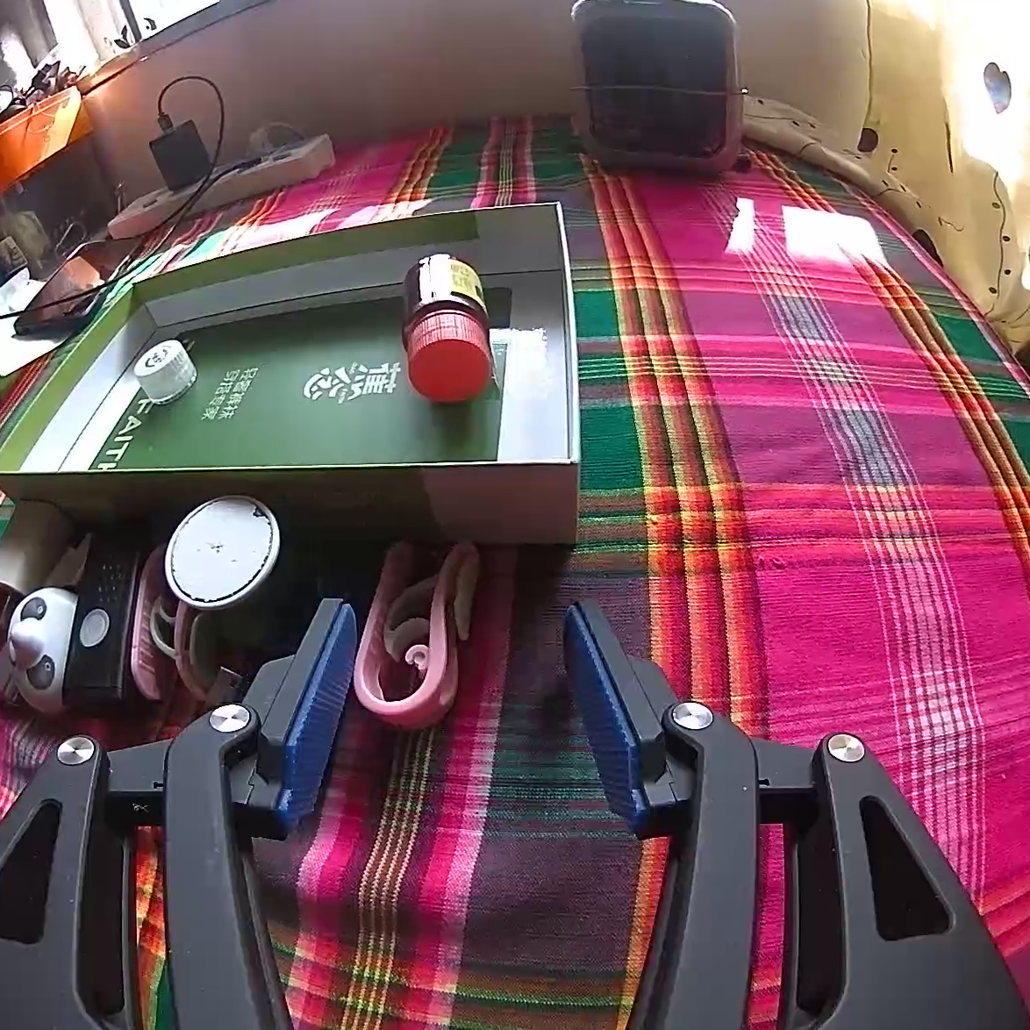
**Question:** If the image were flipped left-to-right, on which side of the pink clip at [419, 645] would the black remote at [103, 636] be, left or right?
**Answer:** right

**Question:** Mirror the photo across its vertical centre line. From the black remote at [103, 636], which way is the black heater at [656, 88] now, right or left?
**Answer:** left

**Question:** With scissors working down from the picture's top, which of the black heater at [656, 88] or the pink clip at [419, 645] do they reach first?
**Answer:** the black heater

**Question:** Panning which way, left or right, would be a mistake if you want the small white jar at [165, 370] centred in the shot?
**Answer:** right

